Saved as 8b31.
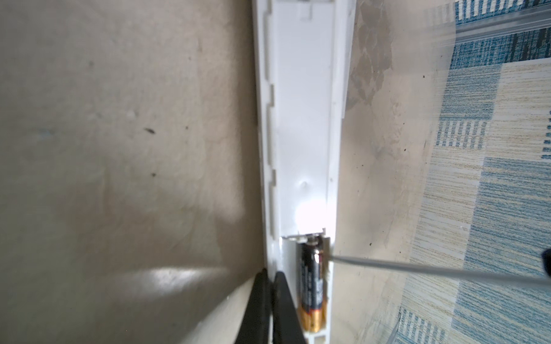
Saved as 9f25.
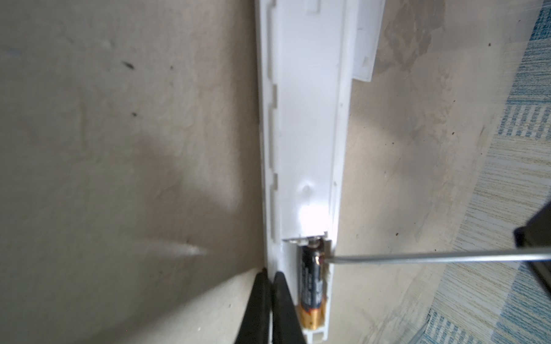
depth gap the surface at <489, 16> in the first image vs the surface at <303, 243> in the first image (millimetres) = 409
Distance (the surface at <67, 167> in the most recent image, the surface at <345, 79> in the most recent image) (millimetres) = 85
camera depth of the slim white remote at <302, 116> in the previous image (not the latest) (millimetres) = 79
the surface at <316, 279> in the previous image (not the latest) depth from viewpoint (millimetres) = 95
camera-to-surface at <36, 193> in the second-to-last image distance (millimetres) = 45
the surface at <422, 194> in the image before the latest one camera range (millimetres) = 539
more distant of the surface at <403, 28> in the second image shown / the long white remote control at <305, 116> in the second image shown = surface at <403, 28> in the second image shown
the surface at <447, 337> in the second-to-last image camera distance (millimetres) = 530
